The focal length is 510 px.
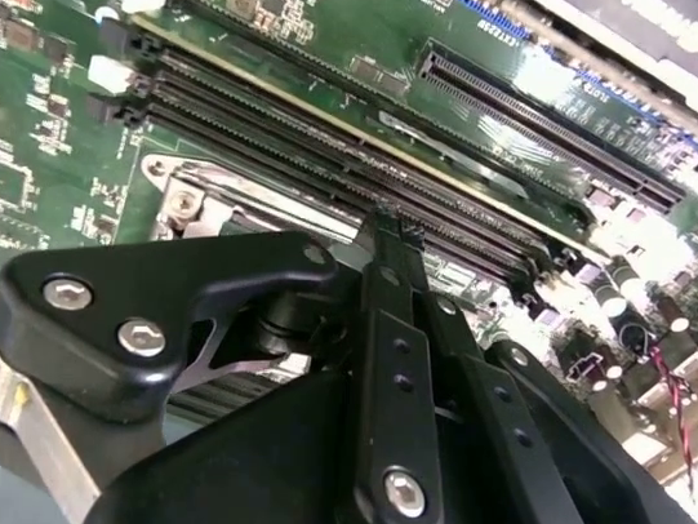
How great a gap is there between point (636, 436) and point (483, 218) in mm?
101

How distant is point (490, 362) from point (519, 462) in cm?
4.1

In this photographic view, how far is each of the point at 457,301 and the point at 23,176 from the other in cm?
15.3

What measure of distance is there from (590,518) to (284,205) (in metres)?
0.120

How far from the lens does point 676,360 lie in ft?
0.602

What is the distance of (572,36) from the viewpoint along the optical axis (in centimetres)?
7.6

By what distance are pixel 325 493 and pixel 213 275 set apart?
43mm

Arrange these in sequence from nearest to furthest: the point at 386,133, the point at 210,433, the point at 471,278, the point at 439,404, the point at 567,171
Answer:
1. the point at 210,433
2. the point at 439,404
3. the point at 386,133
4. the point at 567,171
5. the point at 471,278

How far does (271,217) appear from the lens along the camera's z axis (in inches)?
6.57

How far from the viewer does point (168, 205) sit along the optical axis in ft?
0.543

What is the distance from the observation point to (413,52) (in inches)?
5.61

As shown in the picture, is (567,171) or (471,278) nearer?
(567,171)

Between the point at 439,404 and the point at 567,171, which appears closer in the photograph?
the point at 439,404

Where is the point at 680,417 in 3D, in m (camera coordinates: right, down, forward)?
(0.112, 0.053, 0.169)

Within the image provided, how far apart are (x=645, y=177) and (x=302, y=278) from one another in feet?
0.358

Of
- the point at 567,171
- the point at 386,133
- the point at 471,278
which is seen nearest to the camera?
the point at 386,133

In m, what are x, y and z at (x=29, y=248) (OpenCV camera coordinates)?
(-0.115, -0.005, 0.183)

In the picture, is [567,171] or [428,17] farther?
[567,171]

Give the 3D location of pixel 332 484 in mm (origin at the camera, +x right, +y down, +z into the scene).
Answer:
(-2, 29, 67)

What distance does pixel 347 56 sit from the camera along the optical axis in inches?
5.65

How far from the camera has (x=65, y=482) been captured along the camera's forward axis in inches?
2.65

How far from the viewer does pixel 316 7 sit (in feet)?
0.450

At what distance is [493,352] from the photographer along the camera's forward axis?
115mm
